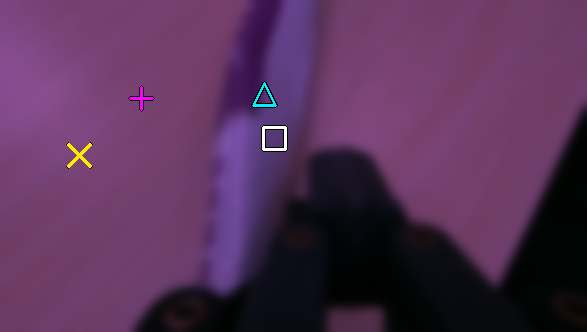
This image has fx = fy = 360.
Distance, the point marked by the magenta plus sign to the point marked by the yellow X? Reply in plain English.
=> It's about 1.4 in.
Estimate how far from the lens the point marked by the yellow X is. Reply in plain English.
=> About 6.1 in from the camera.
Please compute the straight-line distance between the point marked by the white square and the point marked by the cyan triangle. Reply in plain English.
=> I'd say 0.7 in.
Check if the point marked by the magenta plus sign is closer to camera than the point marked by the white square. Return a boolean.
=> false
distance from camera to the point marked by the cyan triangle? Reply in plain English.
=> Roughly 4.9 in.
